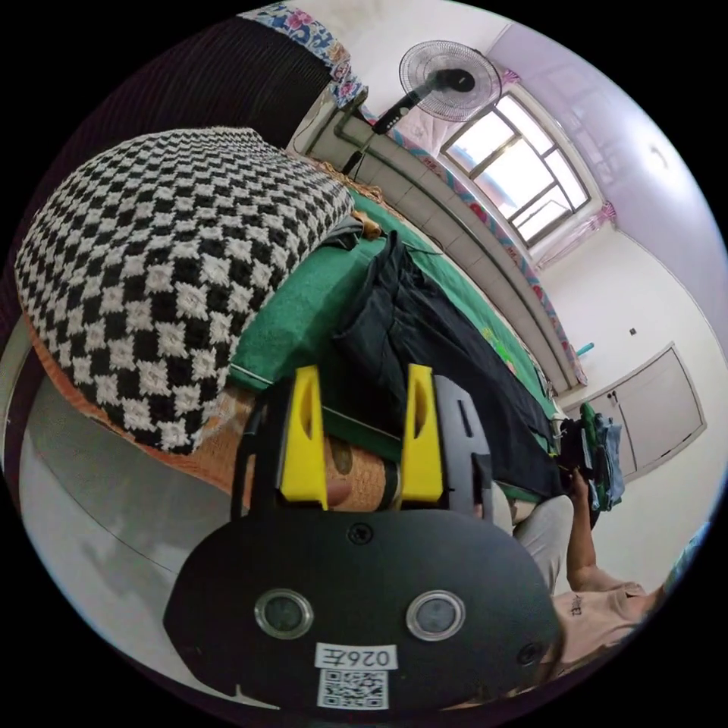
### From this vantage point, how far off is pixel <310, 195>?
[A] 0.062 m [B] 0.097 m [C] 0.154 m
[C] 0.154 m

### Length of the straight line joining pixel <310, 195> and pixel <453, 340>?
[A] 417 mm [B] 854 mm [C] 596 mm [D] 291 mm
[D] 291 mm

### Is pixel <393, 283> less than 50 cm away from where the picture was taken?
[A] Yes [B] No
[A] Yes

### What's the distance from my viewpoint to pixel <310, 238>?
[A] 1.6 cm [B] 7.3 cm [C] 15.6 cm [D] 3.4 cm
[C] 15.6 cm

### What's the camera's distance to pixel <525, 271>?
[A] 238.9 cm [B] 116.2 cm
[B] 116.2 cm

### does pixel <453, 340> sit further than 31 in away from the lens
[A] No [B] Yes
[A] No

